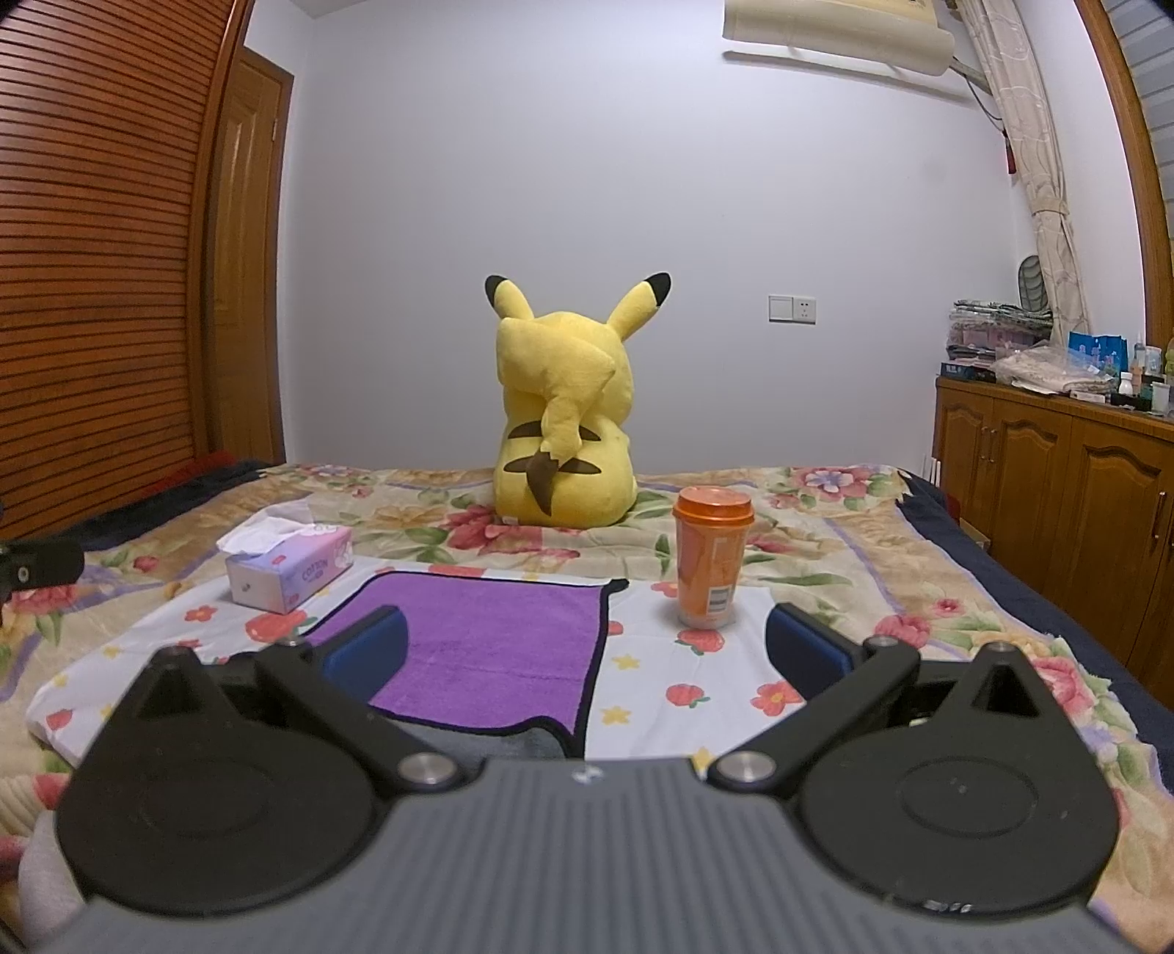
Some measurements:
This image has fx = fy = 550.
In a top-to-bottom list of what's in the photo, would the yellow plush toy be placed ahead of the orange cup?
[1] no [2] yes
[2] yes
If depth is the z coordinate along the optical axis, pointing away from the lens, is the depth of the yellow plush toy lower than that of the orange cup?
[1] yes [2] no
[2] no
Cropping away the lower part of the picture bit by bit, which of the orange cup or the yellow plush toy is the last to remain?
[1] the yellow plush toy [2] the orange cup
[1] the yellow plush toy
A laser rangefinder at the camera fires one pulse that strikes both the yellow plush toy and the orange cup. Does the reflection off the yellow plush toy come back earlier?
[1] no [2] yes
[1] no
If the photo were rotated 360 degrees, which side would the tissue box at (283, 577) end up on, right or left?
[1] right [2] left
[2] left
